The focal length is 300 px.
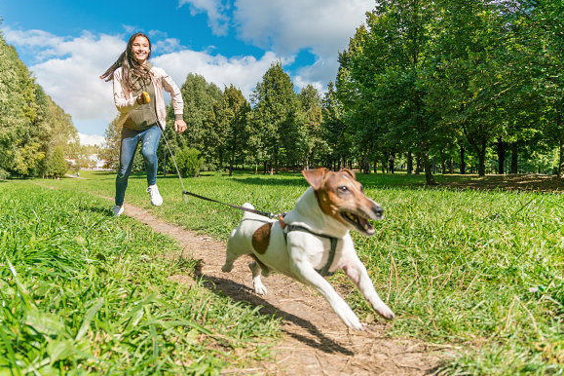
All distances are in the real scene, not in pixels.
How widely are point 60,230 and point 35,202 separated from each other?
4.04 meters

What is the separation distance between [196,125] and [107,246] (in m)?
38.3

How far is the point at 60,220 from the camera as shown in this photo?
4410 millimetres

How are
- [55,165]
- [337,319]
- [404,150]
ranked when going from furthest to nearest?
1. [55,165]
2. [404,150]
3. [337,319]

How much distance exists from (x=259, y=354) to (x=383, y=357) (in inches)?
33.2

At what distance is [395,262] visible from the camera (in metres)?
3.61

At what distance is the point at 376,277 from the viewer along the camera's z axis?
11.1 feet

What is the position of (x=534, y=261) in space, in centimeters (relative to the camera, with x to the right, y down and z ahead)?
(244, 71, 296)

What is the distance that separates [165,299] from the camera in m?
2.41

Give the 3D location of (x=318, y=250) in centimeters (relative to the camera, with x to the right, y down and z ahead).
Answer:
(26, 45, 217)

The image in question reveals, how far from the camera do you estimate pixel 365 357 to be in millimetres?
2069

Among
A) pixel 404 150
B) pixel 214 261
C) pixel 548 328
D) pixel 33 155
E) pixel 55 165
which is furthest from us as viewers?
pixel 55 165

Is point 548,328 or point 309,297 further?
point 309,297

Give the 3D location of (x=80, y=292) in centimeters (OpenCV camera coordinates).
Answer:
(-141, 73, 208)

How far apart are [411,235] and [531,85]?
362 inches

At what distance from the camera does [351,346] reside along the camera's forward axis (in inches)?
86.9

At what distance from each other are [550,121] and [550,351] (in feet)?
64.2

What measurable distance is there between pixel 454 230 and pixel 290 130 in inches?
1224

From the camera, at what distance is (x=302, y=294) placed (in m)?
3.13

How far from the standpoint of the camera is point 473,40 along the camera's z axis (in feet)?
42.6

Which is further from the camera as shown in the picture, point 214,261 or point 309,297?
point 214,261

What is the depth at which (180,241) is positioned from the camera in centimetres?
511
